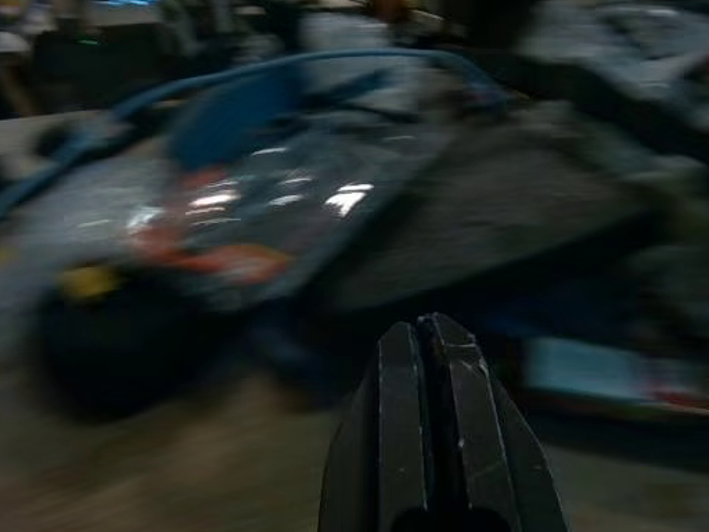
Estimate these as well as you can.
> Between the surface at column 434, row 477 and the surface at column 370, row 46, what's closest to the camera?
surface at column 434, row 477
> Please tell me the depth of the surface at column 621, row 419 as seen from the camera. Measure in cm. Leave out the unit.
22.1
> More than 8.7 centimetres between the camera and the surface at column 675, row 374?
Yes.
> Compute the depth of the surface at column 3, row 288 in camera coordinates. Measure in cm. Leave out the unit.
24.1
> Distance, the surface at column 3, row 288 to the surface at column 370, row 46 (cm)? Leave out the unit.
22.8
